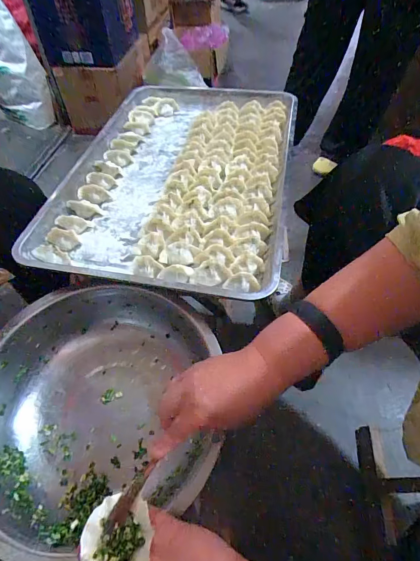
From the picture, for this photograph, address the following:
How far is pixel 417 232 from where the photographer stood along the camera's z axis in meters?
0.334

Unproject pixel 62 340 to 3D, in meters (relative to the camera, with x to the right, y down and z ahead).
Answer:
(-0.236, 0.096, 0.546)

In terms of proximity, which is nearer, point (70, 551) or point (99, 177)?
point (70, 551)

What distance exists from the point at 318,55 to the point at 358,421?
42.88 inches

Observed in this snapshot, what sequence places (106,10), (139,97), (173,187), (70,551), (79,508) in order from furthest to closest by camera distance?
(106,10) > (139,97) > (173,187) > (79,508) > (70,551)

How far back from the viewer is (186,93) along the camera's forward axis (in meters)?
0.815

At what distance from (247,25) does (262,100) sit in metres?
1.842

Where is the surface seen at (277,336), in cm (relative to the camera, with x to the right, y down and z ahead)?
(7.3, 6.1, 37.0)

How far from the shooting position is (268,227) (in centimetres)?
55.1

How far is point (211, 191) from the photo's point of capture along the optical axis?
60.5 cm

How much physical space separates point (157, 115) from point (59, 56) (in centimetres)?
80.3

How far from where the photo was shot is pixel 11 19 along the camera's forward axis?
142.2 centimetres

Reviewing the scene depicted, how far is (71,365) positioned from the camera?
0.554 metres

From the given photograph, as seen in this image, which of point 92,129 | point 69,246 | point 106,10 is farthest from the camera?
point 92,129

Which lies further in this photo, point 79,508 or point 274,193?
point 274,193

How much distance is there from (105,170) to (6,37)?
4.221 ft

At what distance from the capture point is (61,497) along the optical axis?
1.483ft

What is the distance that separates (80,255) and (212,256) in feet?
0.705

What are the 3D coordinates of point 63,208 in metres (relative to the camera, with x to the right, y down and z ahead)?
(-0.256, -0.126, 0.594)

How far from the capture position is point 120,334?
0.566m

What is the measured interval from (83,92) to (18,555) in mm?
1549

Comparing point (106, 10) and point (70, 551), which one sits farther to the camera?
point (106, 10)

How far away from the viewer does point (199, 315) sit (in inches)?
19.18
